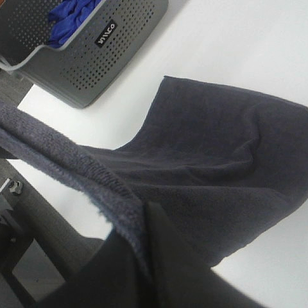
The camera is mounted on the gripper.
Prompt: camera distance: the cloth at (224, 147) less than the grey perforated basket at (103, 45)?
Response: yes

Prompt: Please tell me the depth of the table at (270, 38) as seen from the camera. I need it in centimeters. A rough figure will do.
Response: 56cm

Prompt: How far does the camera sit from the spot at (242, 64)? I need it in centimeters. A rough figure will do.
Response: 57cm

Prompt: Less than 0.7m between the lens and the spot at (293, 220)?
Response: yes

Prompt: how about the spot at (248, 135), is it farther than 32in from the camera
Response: no

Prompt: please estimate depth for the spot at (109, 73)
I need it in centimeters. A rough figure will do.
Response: 64cm

